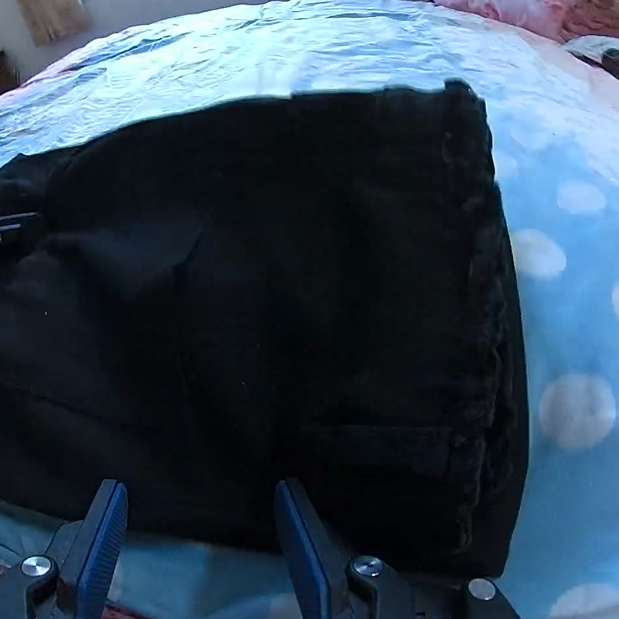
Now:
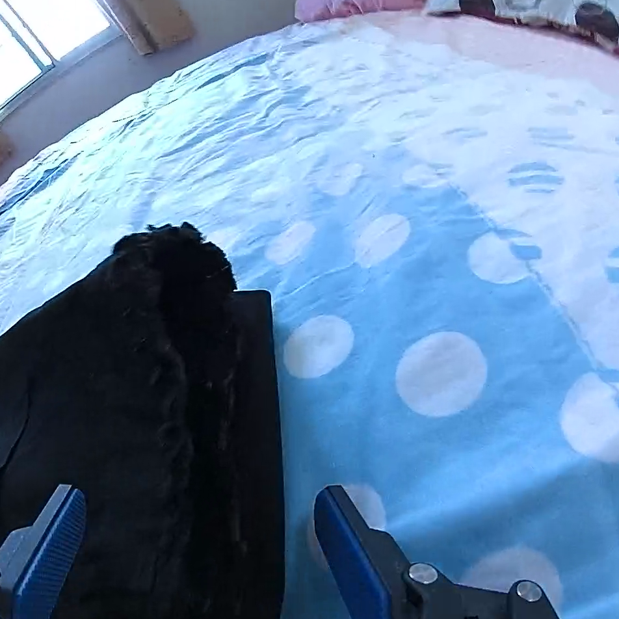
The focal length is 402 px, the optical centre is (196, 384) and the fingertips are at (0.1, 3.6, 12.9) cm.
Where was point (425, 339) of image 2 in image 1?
out of view
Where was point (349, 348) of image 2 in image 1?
[563, 266]
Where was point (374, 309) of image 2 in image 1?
[582, 246]
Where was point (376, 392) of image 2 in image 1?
[595, 307]
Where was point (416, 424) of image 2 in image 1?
out of view
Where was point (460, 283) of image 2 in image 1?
out of view
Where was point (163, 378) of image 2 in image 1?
[485, 207]
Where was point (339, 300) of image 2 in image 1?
[550, 225]
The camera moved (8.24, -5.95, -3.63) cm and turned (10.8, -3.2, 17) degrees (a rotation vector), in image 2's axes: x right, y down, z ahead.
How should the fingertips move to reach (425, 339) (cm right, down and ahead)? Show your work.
Same point in image 1: out of view, so can't triangulate
Estimated depth: about 12.2 cm
Right of the camera: about 7.9 cm
Down from the camera: about -1.6 cm
Offset = (right, down, depth) - fingertips = (7.9, -1.6, 12.2) - (0.1, 3.6, 12.9) = (7.8, -5.2, -0.7) cm
Between the fingers? no
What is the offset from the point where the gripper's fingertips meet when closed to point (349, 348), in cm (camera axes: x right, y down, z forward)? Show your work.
Same point in image 1: (563, 266)
Lens distortion: too large to triangulate
Estimated depth: about 14.5 cm
Right of the camera: about 5.8 cm
Down from the camera: about -1.4 cm
Offset = (right, down, depth) - fingertips = (5.8, -1.4, 14.5) - (0.1, 3.6, 12.9) = (5.7, -5.0, 1.6) cm
Between the fingers? no
